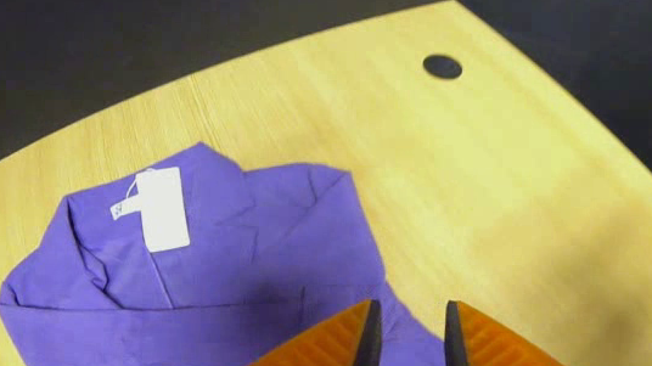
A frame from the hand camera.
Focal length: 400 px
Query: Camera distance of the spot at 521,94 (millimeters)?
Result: About 488 millimeters
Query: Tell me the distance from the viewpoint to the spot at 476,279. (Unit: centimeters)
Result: About 35.3 centimeters
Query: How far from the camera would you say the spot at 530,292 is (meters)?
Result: About 0.340 meters
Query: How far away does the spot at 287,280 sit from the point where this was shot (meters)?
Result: About 0.354 meters
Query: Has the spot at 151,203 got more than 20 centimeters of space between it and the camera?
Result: Yes
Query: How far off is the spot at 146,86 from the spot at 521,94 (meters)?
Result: About 0.528 meters
